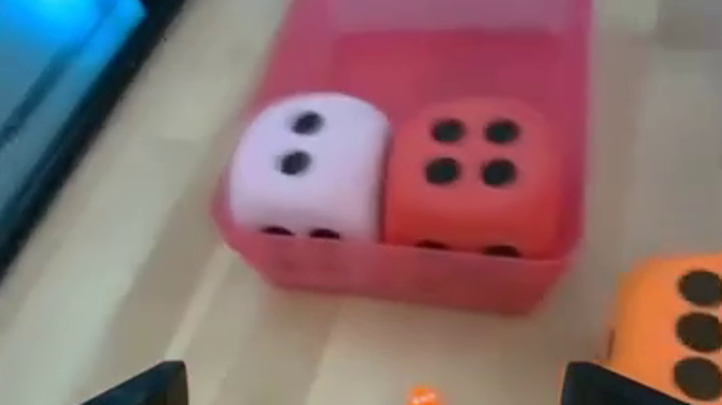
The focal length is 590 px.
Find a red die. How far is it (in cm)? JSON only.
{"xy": [474, 197], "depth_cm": 26.9}
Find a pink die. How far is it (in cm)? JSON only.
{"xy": [307, 159], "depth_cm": 29.6}
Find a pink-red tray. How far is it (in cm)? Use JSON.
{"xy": [416, 26], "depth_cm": 44.6}
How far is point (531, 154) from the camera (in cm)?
27.2
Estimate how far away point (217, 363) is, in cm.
33.5
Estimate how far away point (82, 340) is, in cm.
36.0
